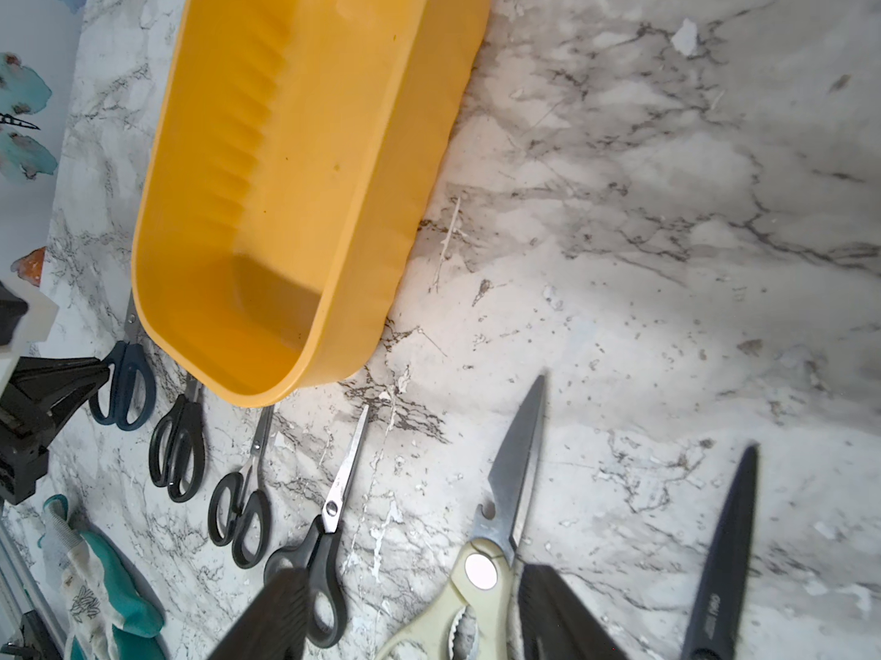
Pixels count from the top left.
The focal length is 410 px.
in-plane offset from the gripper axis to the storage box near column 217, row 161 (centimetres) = left 11.6; up 7.7
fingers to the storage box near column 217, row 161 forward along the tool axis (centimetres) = 21.5
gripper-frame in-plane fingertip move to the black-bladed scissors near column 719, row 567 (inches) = right 4.5; down 1.6
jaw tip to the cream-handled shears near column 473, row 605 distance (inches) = 4.6
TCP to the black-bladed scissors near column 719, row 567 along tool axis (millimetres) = 40
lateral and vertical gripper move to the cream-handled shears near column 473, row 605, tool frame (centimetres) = right 3.3; down 9.3
